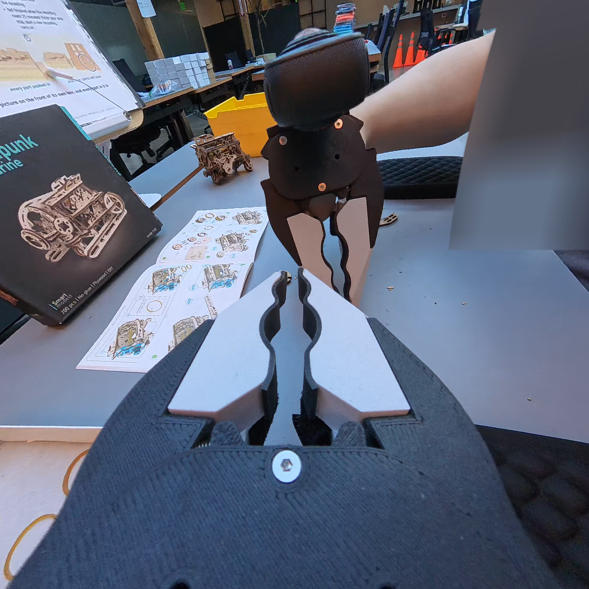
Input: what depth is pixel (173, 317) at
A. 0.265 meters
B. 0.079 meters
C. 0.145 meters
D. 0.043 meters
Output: A
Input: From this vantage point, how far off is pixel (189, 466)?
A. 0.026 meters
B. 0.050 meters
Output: B
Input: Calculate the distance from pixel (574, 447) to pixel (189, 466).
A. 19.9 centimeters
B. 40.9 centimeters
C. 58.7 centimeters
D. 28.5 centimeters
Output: A
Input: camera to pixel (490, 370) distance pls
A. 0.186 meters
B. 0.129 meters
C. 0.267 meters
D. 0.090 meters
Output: A
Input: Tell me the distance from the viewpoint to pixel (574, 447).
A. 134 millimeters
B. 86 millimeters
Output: A
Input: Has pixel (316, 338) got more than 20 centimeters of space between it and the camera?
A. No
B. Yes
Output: A
